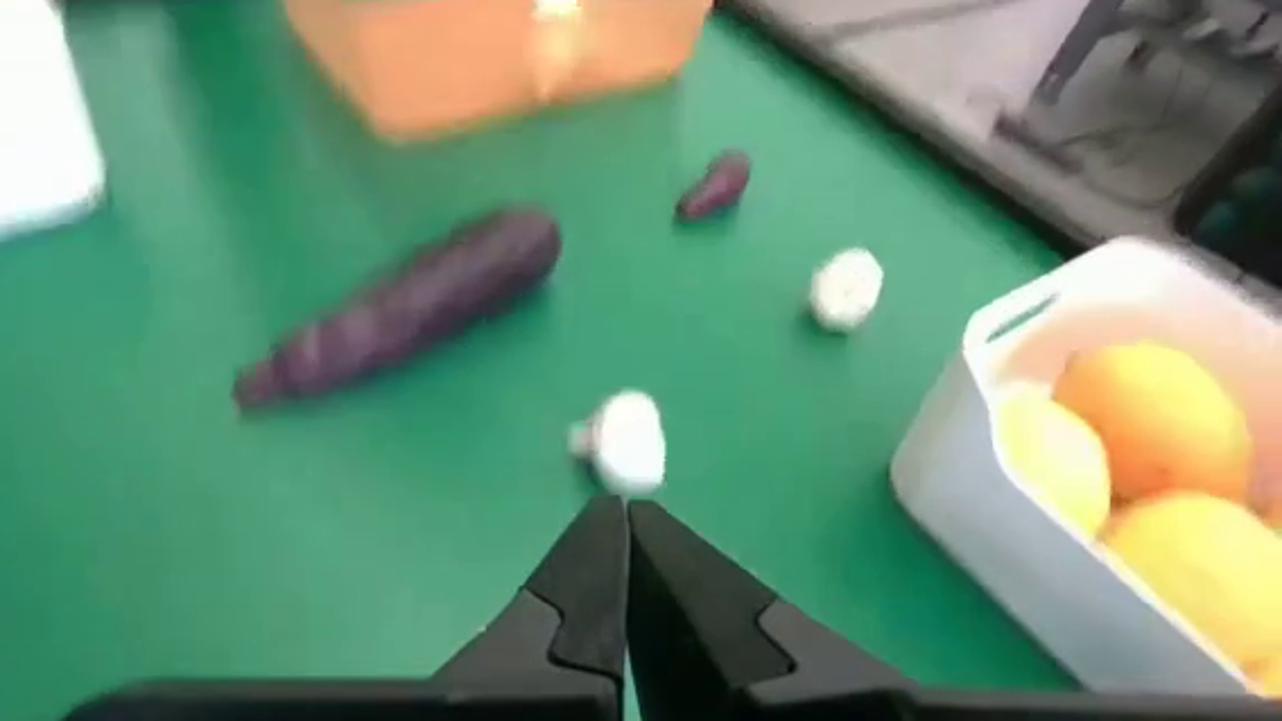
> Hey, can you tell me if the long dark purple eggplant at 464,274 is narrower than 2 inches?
yep
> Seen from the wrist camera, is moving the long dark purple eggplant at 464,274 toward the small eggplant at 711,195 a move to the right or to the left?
right
